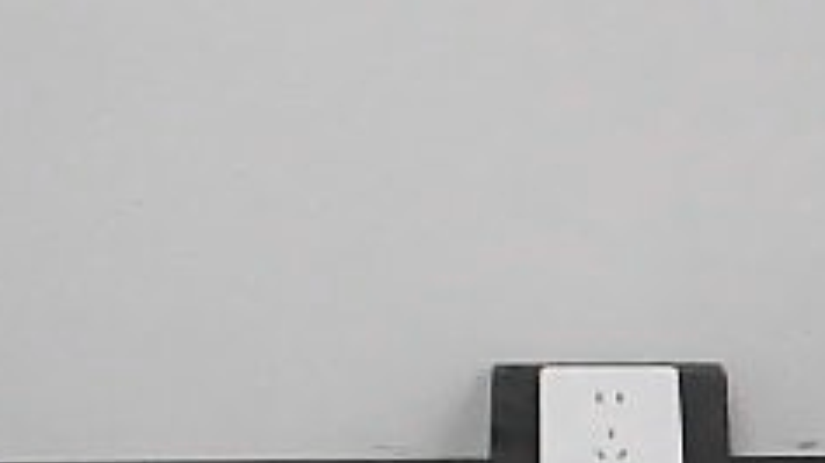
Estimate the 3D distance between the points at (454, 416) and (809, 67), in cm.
31.2
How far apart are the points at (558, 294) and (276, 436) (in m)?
0.204
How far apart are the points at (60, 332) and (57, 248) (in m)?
0.057
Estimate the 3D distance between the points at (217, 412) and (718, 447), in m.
0.318
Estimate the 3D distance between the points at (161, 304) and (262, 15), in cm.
19.4
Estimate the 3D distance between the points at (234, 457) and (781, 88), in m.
0.414
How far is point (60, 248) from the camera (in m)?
1.039
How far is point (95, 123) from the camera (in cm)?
100.4
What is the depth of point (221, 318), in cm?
105.7
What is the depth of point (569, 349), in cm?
107.5
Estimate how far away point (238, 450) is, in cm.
109.4
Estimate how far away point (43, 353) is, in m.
1.070
